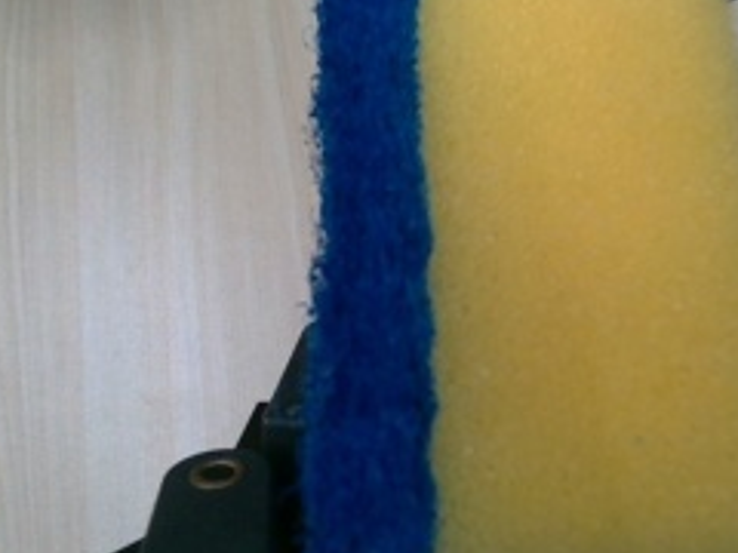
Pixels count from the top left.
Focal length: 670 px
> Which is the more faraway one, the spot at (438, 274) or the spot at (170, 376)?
The spot at (170, 376).
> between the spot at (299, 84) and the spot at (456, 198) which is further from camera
The spot at (299, 84).
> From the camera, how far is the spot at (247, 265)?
24.7 cm.
